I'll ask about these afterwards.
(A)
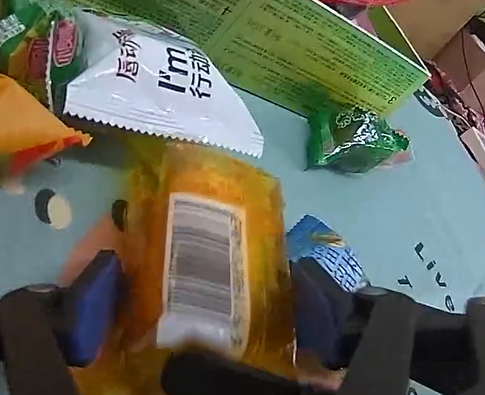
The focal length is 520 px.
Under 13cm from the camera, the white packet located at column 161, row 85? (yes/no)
no
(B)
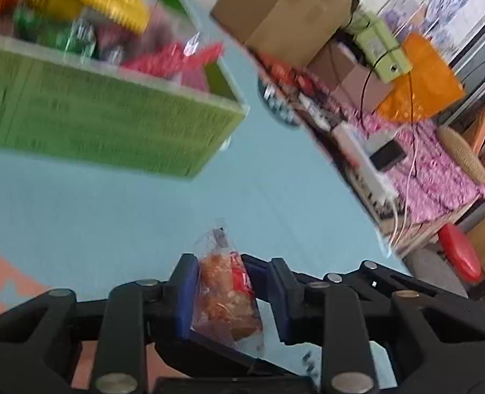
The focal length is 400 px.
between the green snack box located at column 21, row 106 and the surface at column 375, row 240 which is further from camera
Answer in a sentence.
Out of the green snack box located at column 21, row 106 and the surface at column 375, row 240, the one further from the camera is the surface at column 375, row 240.
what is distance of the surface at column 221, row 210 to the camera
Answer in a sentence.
From the look of it, the surface at column 221, row 210 is 27.8cm from the camera.
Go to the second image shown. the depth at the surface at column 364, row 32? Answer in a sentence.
The camera sees the surface at column 364, row 32 at a depth of 93.1cm.
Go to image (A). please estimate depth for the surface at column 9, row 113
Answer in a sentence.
Relative to the camera, the surface at column 9, row 113 sits at a depth of 12.9cm.
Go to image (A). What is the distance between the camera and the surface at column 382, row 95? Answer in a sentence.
The camera depth at the surface at column 382, row 95 is 30.6cm.
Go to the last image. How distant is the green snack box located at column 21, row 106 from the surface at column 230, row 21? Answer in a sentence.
The real-world distance between the surface at column 230, row 21 and the green snack box located at column 21, row 106 is approximately 73.0cm.
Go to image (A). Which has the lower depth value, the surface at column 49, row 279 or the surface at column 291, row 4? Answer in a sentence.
In the comparison between the surface at column 49, row 279 and the surface at column 291, row 4, the closer to the camera is the surface at column 49, row 279.
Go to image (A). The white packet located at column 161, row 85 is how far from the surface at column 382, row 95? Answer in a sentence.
The real-world distance between the surface at column 382, row 95 and the white packet located at column 161, row 85 is approximately 17.7cm.
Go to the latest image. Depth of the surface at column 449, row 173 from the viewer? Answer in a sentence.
The distance between the lens and the surface at column 449, row 173 is 136.8cm.
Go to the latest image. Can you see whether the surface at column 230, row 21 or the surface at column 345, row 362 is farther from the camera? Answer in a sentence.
Of the surface at column 230, row 21 and the surface at column 345, row 362, the one with the larger depth is the surface at column 230, row 21.
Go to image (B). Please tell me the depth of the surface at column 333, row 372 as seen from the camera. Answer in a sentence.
Relative to the camera, the surface at column 333, row 372 sits at a depth of 6.5cm.
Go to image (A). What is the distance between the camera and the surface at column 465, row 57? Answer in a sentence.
Along the camera's viewing axis, the surface at column 465, row 57 is 96.5cm out.
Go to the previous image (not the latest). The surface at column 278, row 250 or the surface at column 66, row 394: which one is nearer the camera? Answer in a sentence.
In the comparison between the surface at column 278, row 250 and the surface at column 66, row 394, the closer to the camera is the surface at column 66, row 394.
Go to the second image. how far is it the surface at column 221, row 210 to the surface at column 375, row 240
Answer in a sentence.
The surface at column 221, row 210 and the surface at column 375, row 240 sit about 19.2cm from each other.
